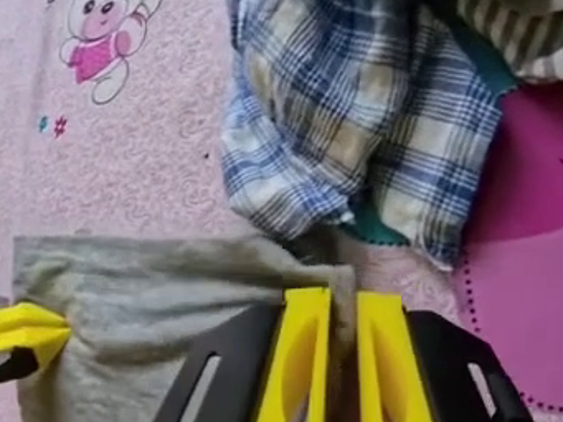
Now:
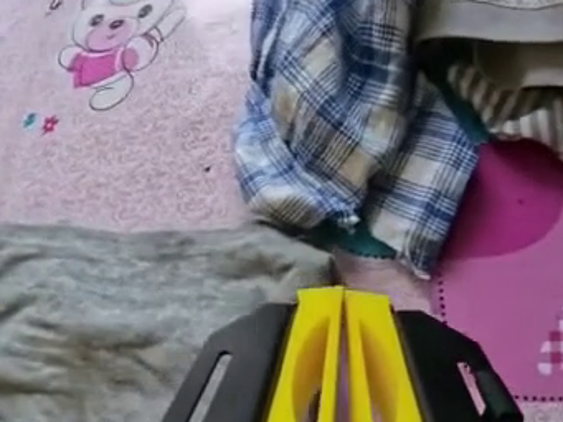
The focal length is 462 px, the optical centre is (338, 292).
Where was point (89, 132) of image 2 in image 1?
[96, 129]
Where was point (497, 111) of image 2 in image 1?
[524, 47]
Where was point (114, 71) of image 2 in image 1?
[110, 59]
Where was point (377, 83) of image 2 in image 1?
[363, 34]
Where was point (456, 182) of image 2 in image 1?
[474, 148]
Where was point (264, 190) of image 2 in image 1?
[248, 186]
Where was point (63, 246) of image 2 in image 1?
[83, 260]
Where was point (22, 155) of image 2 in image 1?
[41, 161]
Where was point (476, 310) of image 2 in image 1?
[510, 306]
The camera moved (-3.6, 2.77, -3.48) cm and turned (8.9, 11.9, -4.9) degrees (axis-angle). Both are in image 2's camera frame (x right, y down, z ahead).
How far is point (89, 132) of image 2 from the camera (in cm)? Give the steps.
Same point in image 1: (96, 129)
Lens distortion: too large to triangulate
Depth: about 28.8 cm
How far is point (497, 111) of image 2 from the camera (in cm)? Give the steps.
Same point in image 1: (524, 47)
Lens distortion: too large to triangulate
Depth: about 20.8 cm
